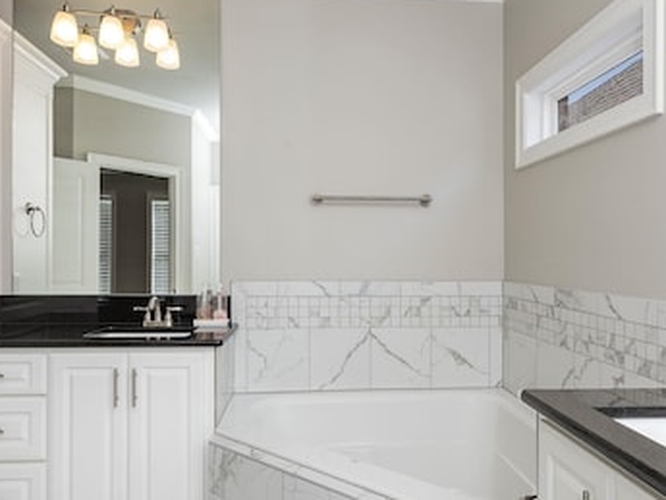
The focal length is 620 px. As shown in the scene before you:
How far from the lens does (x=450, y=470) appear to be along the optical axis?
277cm

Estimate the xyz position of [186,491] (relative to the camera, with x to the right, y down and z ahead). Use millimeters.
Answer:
(-573, 950, 2395)

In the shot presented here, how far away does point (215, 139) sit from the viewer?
3.09m

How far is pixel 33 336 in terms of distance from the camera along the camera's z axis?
2.53 m

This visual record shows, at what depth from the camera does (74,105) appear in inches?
121

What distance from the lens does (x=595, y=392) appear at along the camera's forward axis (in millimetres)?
1468

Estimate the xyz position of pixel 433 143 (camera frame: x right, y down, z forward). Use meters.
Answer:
(0.51, -0.53, 3.16)

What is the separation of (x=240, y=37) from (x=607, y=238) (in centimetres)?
198

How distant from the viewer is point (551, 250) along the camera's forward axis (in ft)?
8.54

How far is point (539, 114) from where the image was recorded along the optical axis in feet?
9.47

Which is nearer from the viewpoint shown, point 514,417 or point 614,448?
point 614,448

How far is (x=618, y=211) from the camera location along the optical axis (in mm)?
2062

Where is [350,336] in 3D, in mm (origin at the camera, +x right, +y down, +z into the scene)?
(90, 437, 3066)

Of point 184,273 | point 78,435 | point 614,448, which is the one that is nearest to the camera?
point 614,448

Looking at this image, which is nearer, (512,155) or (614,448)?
(614,448)

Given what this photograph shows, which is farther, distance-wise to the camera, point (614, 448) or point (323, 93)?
point (323, 93)

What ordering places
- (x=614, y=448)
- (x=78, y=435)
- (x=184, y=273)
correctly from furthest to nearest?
(x=184, y=273), (x=78, y=435), (x=614, y=448)

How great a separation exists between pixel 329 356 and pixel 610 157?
5.22 feet

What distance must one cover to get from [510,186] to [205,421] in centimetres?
183

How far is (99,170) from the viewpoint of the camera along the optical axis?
305cm

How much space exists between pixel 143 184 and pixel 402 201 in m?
1.26

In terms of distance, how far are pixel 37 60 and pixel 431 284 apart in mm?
2169

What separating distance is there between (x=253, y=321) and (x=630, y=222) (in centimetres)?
178
